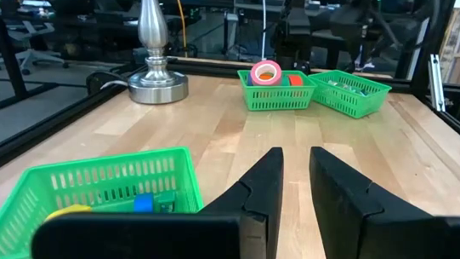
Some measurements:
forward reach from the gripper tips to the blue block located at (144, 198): 14 cm
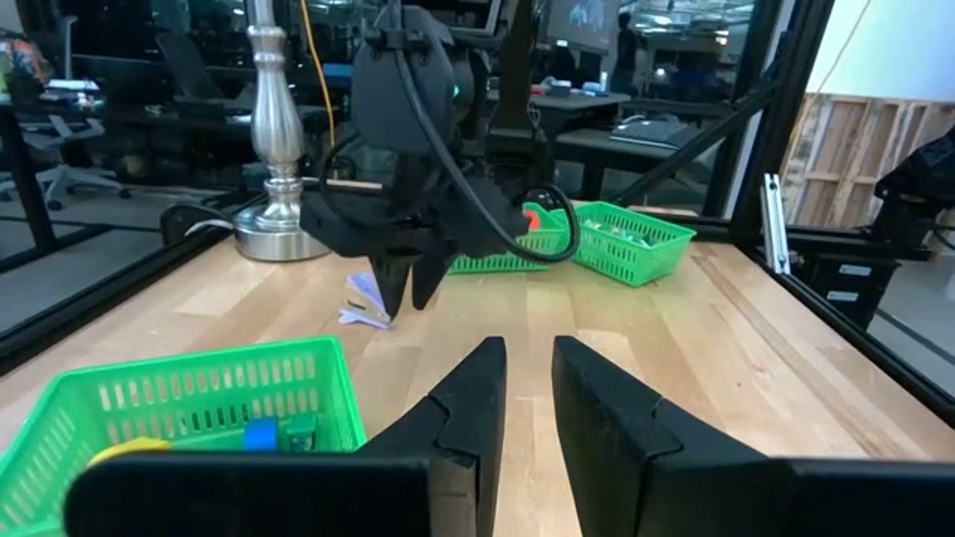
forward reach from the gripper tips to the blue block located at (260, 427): 14 cm
